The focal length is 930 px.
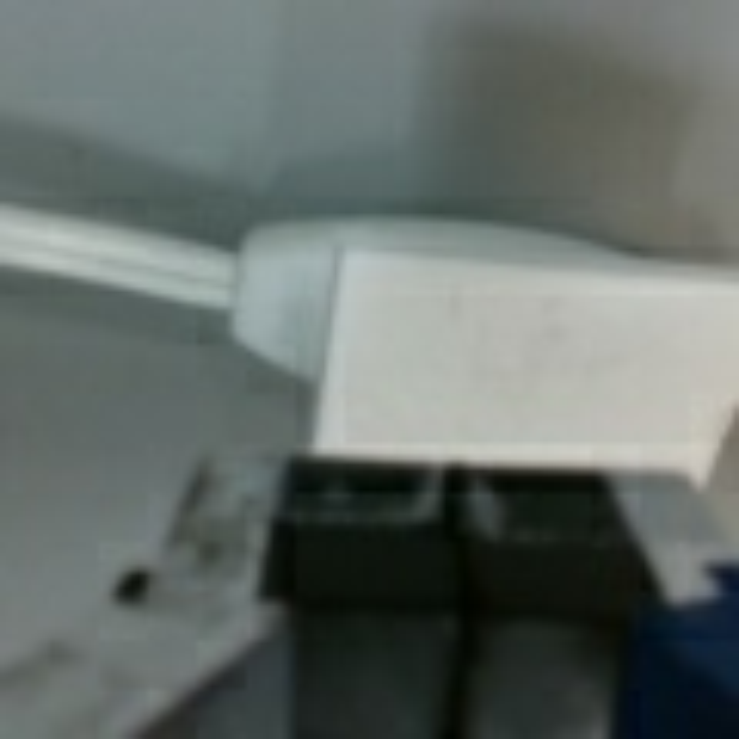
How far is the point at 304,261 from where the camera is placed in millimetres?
96

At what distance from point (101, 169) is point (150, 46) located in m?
0.015

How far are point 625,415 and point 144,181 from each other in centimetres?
6.1

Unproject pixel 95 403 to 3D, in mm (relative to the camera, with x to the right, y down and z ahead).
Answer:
(-40, 1, 124)

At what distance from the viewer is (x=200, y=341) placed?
0.120 meters

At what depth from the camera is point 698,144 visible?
0.351ft

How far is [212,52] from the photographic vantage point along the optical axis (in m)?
0.104

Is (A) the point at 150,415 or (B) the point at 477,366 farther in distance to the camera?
(A) the point at 150,415

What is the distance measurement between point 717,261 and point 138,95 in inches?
2.75

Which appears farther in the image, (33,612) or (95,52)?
(33,612)

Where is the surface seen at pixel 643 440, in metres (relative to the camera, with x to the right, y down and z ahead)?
(0.025, 0.004, 0.095)

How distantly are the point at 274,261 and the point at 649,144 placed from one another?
45 mm

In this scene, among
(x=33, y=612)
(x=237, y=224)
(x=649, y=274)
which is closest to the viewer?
(x=649, y=274)

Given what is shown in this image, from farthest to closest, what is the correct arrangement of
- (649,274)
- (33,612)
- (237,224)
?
(33,612)
(237,224)
(649,274)

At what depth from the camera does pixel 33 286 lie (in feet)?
0.384

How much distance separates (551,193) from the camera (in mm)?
110

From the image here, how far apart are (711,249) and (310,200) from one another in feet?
0.157

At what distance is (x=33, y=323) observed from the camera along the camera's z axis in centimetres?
11.9

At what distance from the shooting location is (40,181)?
4.34 inches

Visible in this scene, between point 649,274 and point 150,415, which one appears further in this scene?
point 150,415

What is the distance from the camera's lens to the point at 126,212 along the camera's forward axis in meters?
0.111

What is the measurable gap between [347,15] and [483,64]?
16 mm

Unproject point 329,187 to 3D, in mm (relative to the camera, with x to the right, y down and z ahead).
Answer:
(-8, -25, 110)
